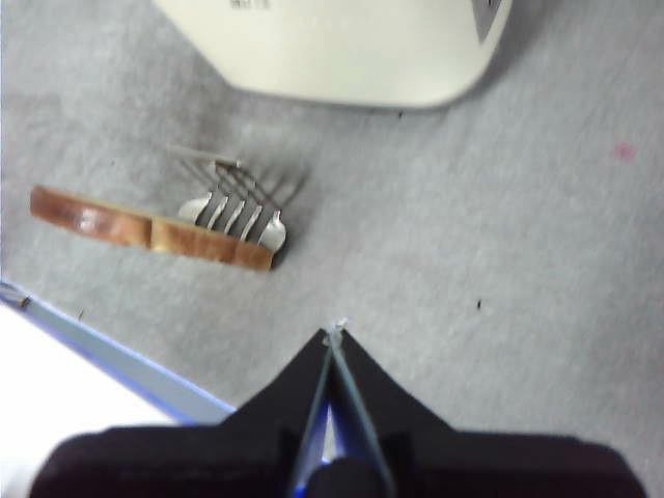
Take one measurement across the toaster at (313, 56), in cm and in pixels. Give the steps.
Actual size ≈ 22.9 cm
Edges: (202, 56), (493, 56)
Apparent size = 493 − 202 = 291 px
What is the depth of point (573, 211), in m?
0.298
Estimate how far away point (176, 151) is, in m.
0.454
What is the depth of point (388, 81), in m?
0.324
